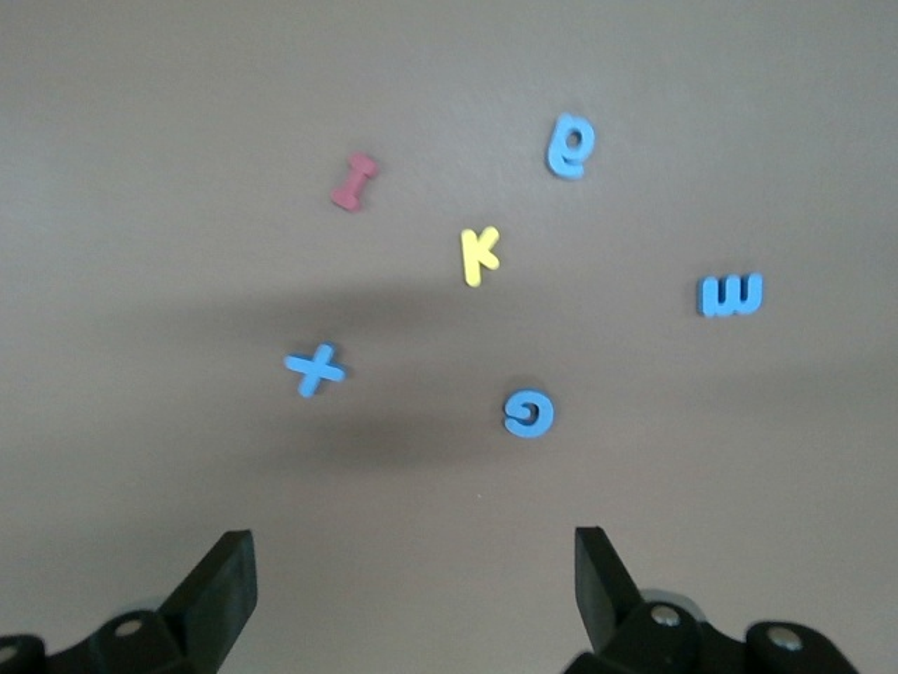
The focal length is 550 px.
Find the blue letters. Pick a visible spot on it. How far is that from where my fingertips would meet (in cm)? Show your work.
Where the fingertips would meet: pixel (416, 537), depth ≈ 16.4 cm
Blue letters: pixel (526, 412), depth ≈ 35.0 cm
Forward = object depth - fingertip depth = 35.0 - 16.4 = 18.6 cm
Right of the fingertips ≈ 5.9 cm
Down from the fingertips ≈ -1.3 cm
Straight-line distance = √(forward² + right² + down²) = √(18.6² + 5.9² + (-1.3)²) = 19.6 cm
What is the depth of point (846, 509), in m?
0.369
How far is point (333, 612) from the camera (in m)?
0.388
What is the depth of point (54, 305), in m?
0.341
